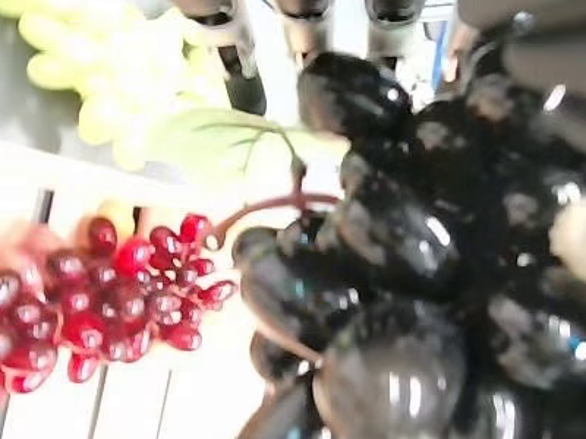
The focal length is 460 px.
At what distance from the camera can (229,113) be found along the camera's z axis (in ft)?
0.549

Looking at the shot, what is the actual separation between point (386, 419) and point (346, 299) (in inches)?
1.07

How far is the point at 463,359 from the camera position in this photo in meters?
0.081

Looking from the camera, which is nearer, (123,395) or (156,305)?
(156,305)

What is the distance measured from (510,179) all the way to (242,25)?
0.265ft

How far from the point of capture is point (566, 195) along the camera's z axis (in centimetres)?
8.3

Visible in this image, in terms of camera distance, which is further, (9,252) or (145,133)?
(145,133)

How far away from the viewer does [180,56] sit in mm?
350

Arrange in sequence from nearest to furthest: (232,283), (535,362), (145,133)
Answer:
(535,362) < (145,133) < (232,283)

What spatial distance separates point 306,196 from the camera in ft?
0.463

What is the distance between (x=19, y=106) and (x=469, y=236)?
30.3 centimetres

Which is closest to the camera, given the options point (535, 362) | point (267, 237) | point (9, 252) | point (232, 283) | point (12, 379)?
point (535, 362)

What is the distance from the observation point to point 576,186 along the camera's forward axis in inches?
3.25

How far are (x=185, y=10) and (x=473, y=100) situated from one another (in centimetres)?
6.8

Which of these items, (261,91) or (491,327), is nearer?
(491,327)

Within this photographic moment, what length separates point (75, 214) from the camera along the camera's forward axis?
1.094 ft

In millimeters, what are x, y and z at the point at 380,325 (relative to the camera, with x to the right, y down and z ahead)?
(16, 20, 82)

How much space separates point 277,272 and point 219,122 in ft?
0.254

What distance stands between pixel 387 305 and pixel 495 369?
2.4cm

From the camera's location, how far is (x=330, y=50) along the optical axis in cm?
13.9

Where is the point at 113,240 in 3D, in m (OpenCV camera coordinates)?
(-0.119, 0.016, 0.335)

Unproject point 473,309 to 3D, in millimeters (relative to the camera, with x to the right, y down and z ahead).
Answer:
(35, 18, 85)

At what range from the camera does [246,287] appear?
0.113m
